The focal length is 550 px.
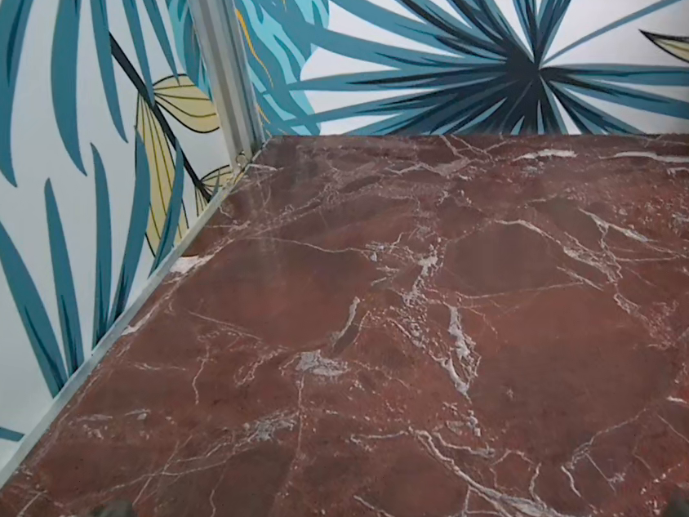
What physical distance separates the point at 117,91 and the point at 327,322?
0.839ft

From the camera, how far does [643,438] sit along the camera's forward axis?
0.264 meters

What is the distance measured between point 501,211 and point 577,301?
0.110 metres

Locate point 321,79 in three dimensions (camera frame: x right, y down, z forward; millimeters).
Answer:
(-23, -179, 576)

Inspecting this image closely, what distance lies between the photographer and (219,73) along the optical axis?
1.879 feet

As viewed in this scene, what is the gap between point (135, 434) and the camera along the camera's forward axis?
31.6 centimetres

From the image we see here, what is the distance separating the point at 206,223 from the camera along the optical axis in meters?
0.475

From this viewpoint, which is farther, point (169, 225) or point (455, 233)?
point (169, 225)

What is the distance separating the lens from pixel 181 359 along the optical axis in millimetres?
354

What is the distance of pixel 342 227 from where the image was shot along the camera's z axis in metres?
0.439

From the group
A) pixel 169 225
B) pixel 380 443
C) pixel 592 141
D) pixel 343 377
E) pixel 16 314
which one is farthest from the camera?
pixel 169 225

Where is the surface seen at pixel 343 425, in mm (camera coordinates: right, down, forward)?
(1, 82, 299)

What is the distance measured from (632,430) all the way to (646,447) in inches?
0.40

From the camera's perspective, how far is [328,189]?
19.17 inches

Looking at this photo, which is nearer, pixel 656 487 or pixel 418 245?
pixel 656 487

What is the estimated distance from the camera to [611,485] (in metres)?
0.250

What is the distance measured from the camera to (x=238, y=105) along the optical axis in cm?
58.4

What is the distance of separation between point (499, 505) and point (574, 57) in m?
0.404

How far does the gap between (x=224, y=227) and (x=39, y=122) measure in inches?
5.76

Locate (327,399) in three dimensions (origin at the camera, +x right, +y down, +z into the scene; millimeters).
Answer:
(-8, 72, 313)

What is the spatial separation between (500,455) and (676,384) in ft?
0.341

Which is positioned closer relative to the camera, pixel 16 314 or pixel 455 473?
pixel 455 473

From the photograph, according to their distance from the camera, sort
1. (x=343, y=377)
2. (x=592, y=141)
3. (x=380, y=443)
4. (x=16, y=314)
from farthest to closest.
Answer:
(x=592, y=141), (x=16, y=314), (x=343, y=377), (x=380, y=443)
